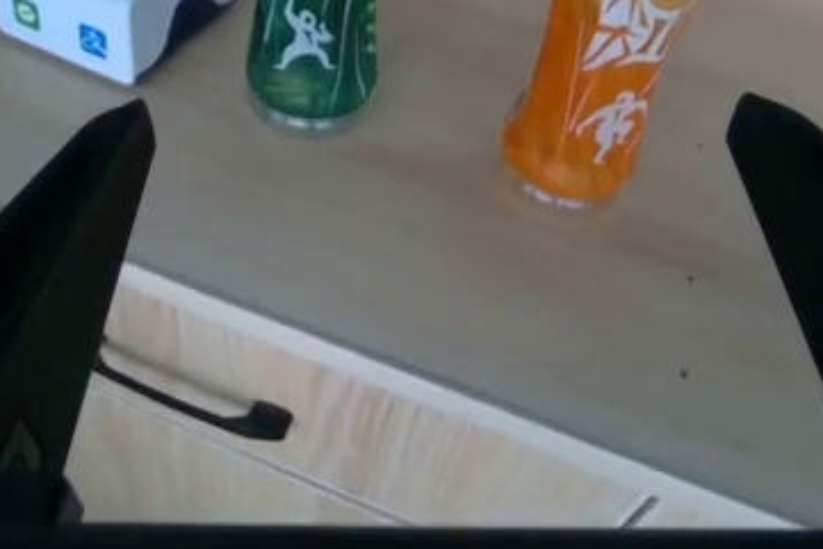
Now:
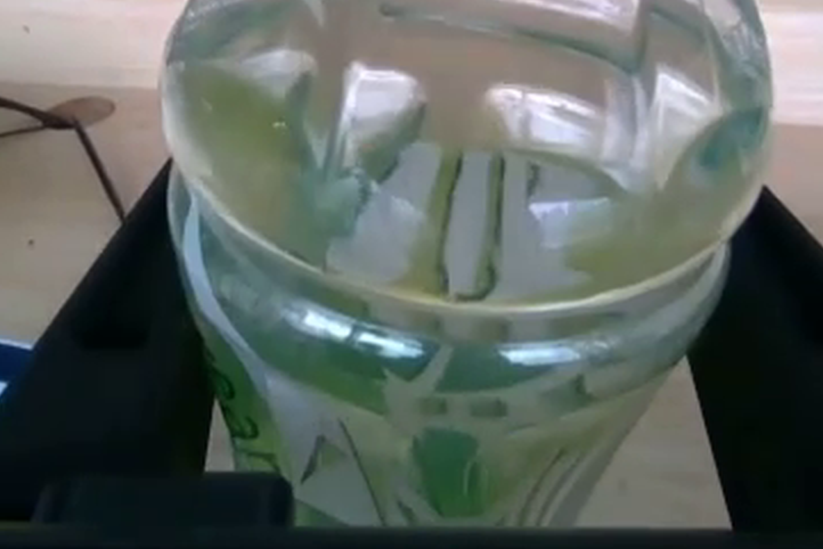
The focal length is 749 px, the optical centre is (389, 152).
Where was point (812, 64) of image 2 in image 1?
out of view
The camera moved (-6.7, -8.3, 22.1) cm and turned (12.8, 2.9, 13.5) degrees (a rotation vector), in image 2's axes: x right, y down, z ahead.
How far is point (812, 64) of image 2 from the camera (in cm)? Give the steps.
Same point in image 1: out of view, so can't triangulate
Estimated depth ≈ 42.5 cm
